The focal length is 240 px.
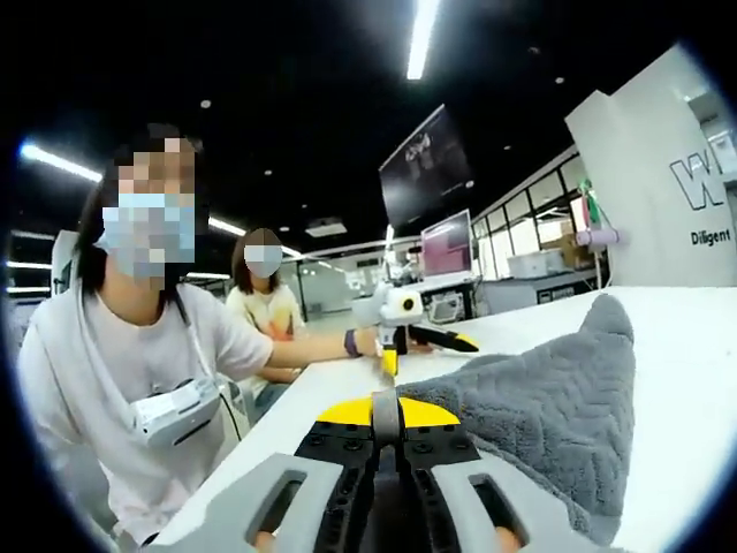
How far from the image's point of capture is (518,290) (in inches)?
82.48

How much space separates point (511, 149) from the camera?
112.22 inches

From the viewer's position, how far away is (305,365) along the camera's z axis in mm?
523

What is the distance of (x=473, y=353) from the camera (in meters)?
0.429

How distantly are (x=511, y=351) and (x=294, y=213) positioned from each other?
466.6cm

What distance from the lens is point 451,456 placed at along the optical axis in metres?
0.063

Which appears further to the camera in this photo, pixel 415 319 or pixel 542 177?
pixel 542 177

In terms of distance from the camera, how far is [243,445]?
19.3cm

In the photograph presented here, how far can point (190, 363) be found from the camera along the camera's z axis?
0.933 feet

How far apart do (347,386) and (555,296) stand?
2288mm

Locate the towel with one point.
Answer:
(553, 398)

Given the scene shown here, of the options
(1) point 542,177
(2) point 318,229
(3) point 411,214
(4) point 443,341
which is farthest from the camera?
(2) point 318,229

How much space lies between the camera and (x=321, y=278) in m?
5.700

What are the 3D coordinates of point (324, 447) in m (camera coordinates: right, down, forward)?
(-0.020, 0.053, 0.067)

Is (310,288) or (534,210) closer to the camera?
(534,210)

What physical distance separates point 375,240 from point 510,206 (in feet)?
10.683

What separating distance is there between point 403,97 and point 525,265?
2061mm

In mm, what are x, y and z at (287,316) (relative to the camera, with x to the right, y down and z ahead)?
(-417, 119, 992)
